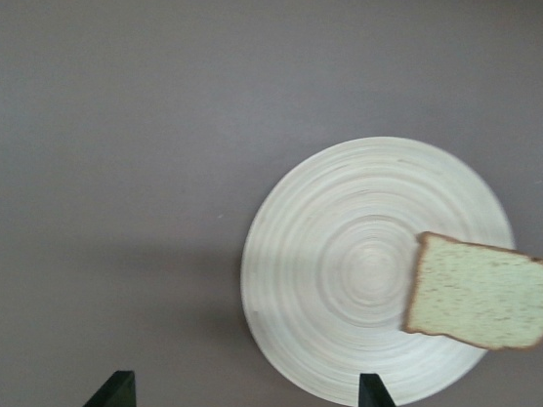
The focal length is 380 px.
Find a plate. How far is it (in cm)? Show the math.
Position in the image: (331, 248)
Edge pixels: (336, 402), (408, 139)
Span in the image = sqrt((408 - 336)**2 + (402 - 139)**2) = 273 px
Actual span ~ 29.7 cm
Depth = focal length * actual span / span in the image = 380 * 29.7 / 273 = 41.3 cm
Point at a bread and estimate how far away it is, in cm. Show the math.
Position in the image: (489, 297)
Edge pixels: (474, 344), (494, 247)
Span in the image = sqrt((494 - 474)**2 + (344 - 247)**2) = 99 px
Actual span ~ 10.7 cm
Depth = focal length * actual span / span in the image = 380 * 10.7 / 99 = 41.1 cm
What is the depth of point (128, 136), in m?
0.41
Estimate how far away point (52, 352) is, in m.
0.44
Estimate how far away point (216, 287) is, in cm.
44.1
